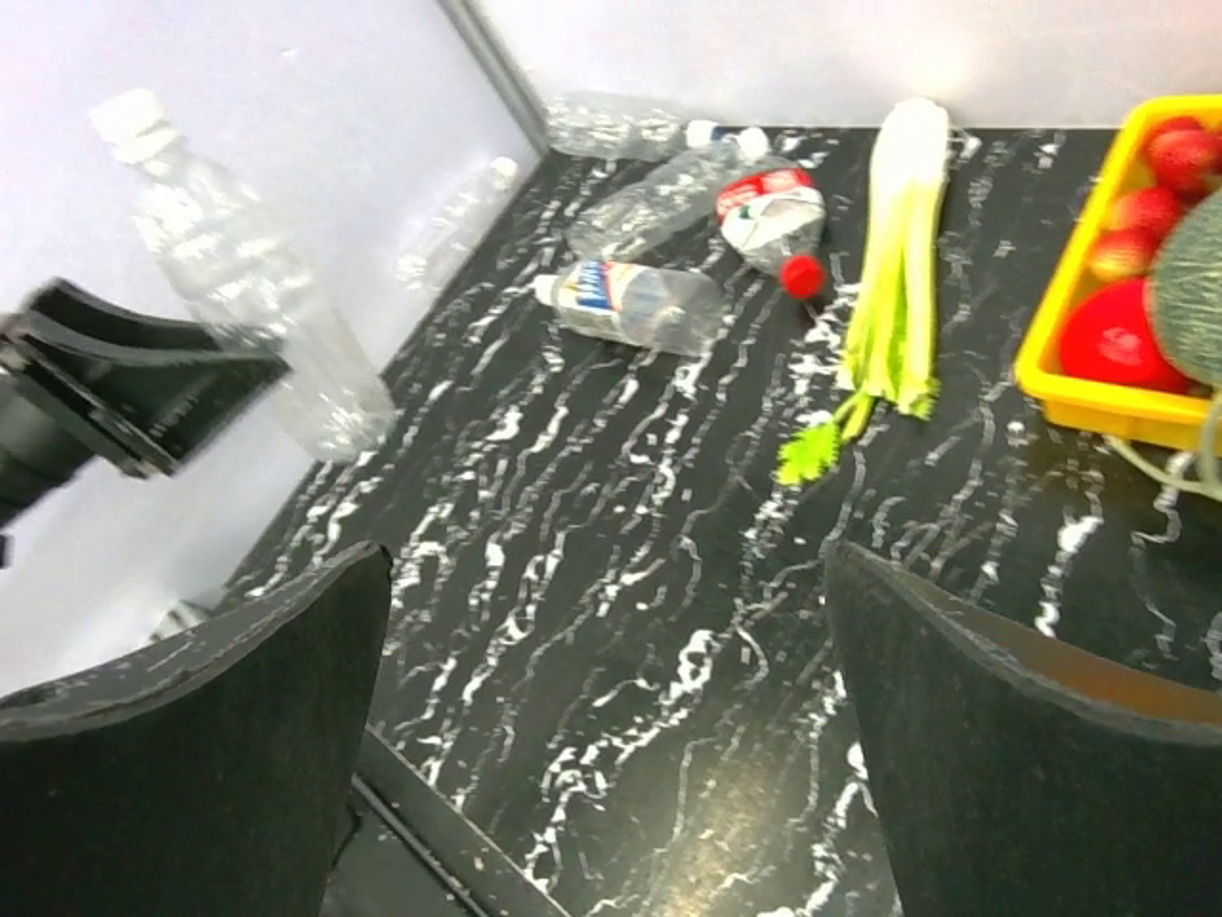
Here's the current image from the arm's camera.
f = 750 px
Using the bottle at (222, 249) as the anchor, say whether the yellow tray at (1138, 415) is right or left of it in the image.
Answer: right
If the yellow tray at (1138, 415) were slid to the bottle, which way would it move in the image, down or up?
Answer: up
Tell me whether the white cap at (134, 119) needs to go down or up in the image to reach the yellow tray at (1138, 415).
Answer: down
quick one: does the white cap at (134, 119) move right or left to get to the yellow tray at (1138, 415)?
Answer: right
